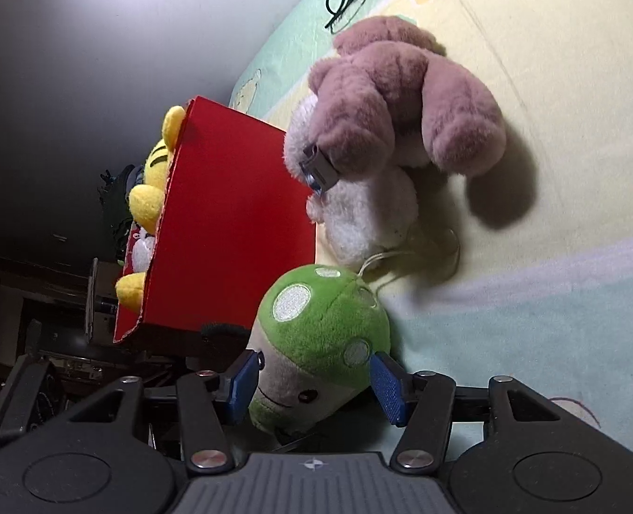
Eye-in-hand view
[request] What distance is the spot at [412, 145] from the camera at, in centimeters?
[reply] It's 18.2 cm away.
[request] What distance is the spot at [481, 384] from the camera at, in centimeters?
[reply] It's 14.3 cm away.
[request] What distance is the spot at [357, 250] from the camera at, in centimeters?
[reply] It's 20.7 cm away.
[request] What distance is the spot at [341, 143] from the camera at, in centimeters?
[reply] It's 14.6 cm away.
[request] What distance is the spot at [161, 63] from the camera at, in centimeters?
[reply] It's 65.2 cm away.
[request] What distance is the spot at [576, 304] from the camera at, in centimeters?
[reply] It's 11.5 cm away.
